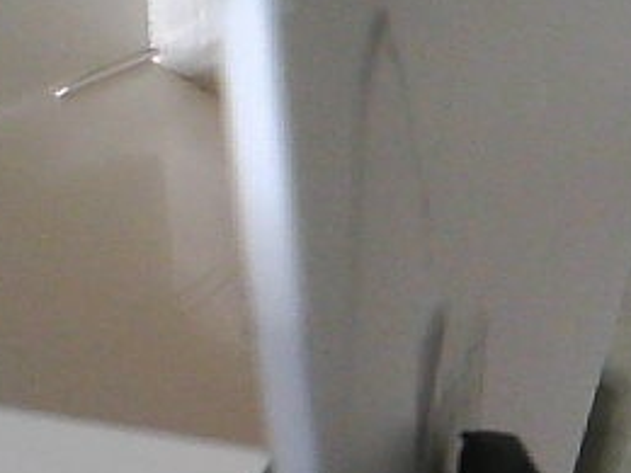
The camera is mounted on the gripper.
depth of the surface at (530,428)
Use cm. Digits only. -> 17.6
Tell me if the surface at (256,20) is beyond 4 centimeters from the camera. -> Yes
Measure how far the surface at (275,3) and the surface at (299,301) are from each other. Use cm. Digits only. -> 1.9
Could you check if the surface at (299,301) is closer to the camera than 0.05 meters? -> No
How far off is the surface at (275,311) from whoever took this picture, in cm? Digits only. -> 7.5
